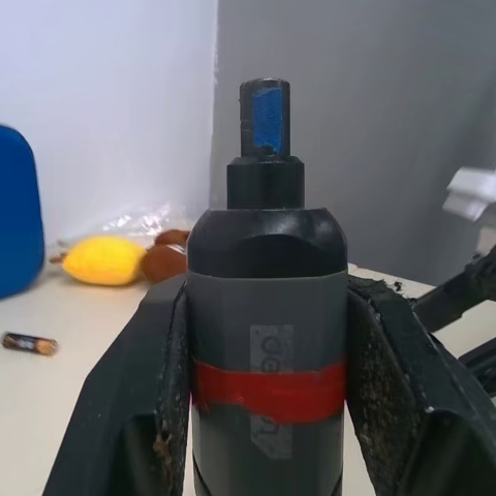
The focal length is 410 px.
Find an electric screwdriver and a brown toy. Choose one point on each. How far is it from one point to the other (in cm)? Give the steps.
Electric screwdriver: pixel (267, 279), depth ≈ 7.5 cm
Brown toy: pixel (163, 260), depth ≈ 50.1 cm
Gap across the image ≈ 8.7 cm
Depth gap = 50.1 - 7.5 = 42.6 cm
Straight-line distance = √(gap across the image² + depth gap²) = √(8.7² + 42.6²) = 43.5 cm
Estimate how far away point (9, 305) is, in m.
0.465
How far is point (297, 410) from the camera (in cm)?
7.7
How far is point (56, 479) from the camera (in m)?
0.052
